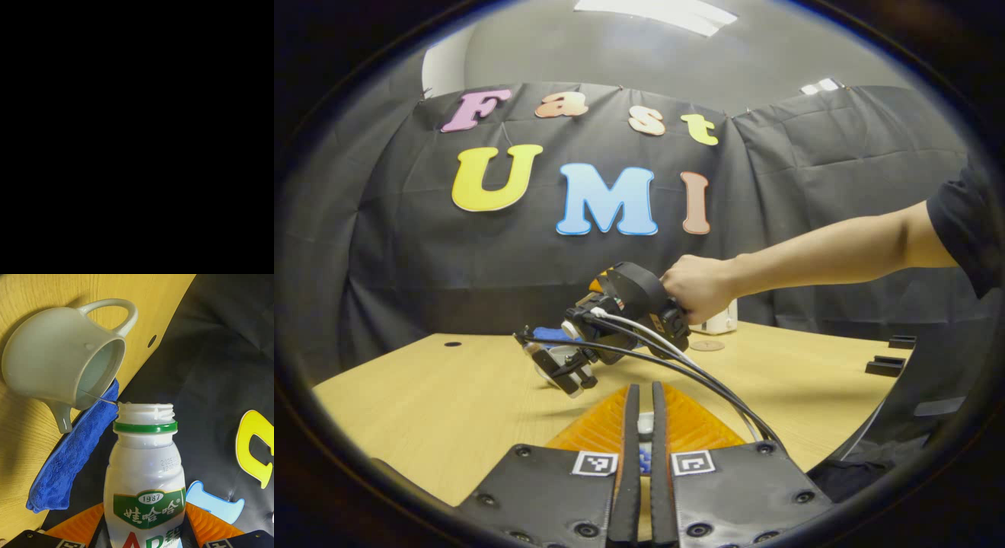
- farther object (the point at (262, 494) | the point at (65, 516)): The point at (262, 494)
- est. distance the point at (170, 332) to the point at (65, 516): 0.80 metres
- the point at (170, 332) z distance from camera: 0.55 metres
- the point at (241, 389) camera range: 0.56 metres
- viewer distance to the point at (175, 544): 0.08 metres
